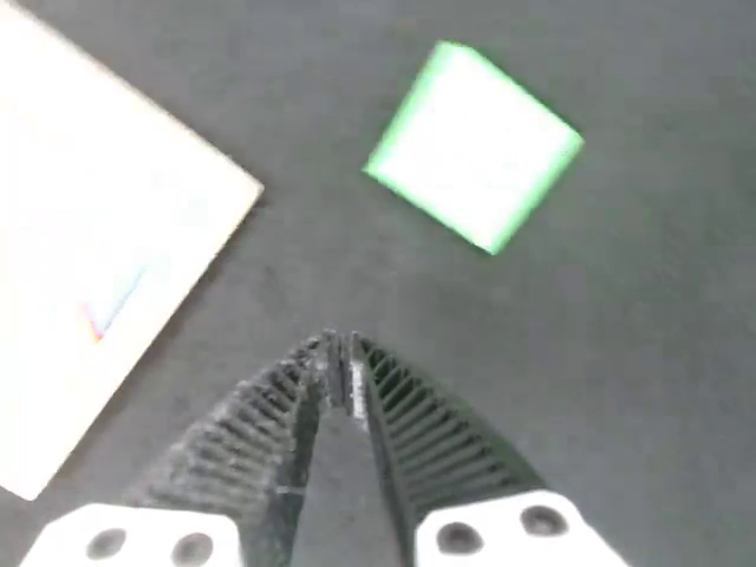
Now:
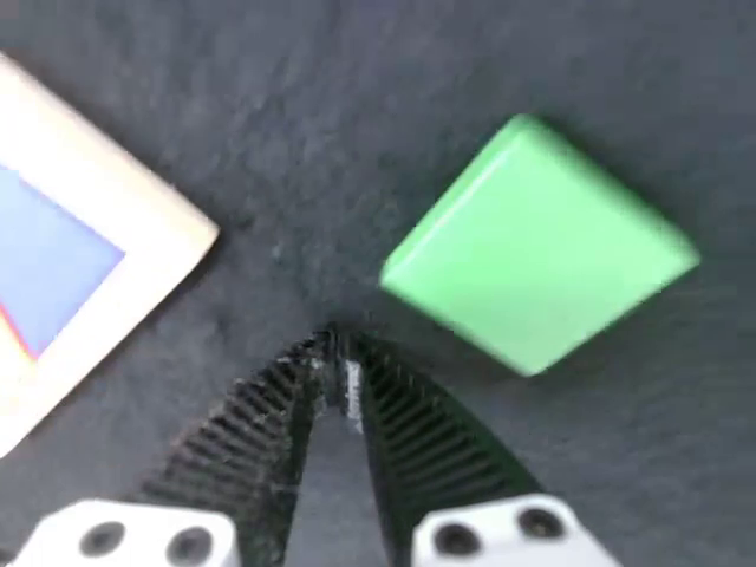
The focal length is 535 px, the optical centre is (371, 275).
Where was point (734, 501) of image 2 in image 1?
[713, 357]
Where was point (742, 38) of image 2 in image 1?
out of view
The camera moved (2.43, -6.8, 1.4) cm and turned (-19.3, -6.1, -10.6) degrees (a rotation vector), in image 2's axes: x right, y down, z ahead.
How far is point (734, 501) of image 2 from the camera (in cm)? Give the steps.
Same point in image 1: (713, 357)
Lens distortion: small
Without the rotation = (713, 357) rotated by (19.3, 6.1, 10.6) degrees = (787, 247)
Parallax in y = 247 - 501 = -254 px
Pixels from centre = 247 - 275 = -28 px
Depth = (focal length · move down - pixels from centre · move ahead) / parallax = (535 · (-6.8) - (-28) · 1.4) / (-254) = (-3638 - (-39.2)) / (-254) = -3598.8 / (-254) = 14.2 cm
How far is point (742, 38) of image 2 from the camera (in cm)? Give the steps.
Same point in image 1: out of view, so can't triangulate
Depth by eye ≈ 7.7 cm
